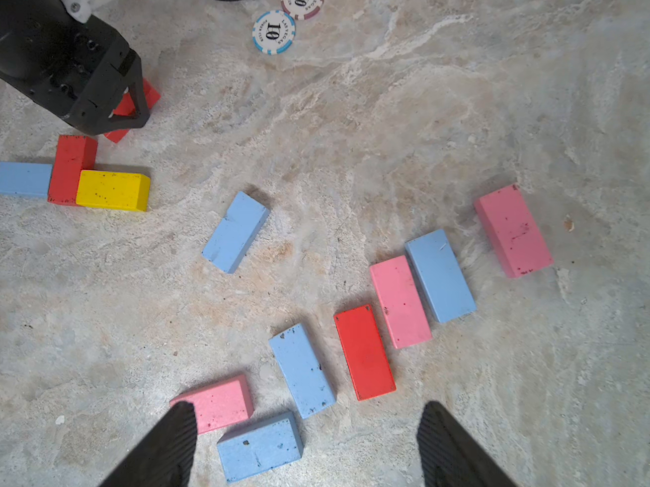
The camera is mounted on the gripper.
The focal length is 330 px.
**Question:** the lone blue block near column 235, row 232 how wide
Tell me briefly.
**Answer:** It's about 3.0 cm across.

**Question:** If I drew a straight line from the crosswise red block near column 70, row 168 to the flat red block near column 364, row 352, how long would it be? Tell me briefly.
**Answer:** They're about 29.9 cm apart.

**Question:** How long is the yellow block near column 112, row 190 at its longest point? Tell me briefly.
**Answer:** It comes to about 6.5 cm.

**Question:** What distance is the light blue block near column 22, row 179 from the camera at? Tell me briefly.
**Answer:** The light blue block near column 22, row 179 sits about 31.4 cm away.

